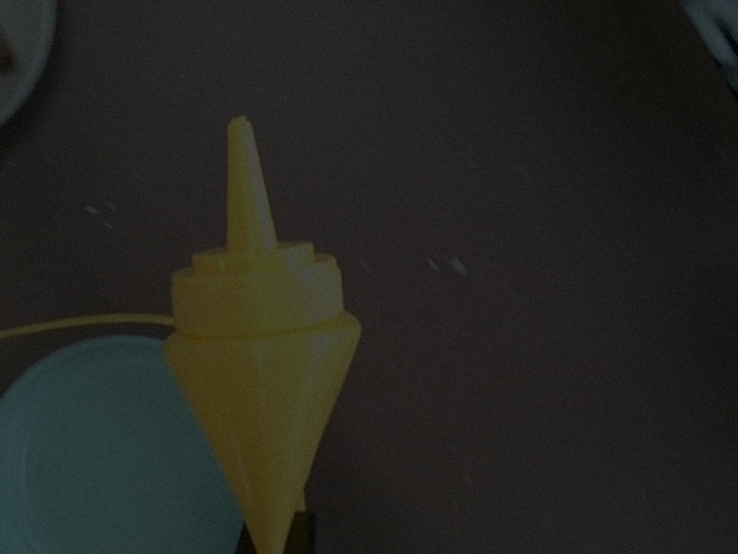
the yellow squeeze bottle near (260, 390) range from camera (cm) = 13.2
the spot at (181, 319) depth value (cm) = 13.9
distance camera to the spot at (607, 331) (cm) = 45.3
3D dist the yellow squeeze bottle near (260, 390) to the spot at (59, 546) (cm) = 37.3
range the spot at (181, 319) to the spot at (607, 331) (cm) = 37.7
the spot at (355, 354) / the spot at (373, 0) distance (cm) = 23.6
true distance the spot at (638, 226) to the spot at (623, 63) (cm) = 11.0
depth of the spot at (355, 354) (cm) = 43.5
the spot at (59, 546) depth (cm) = 41.0
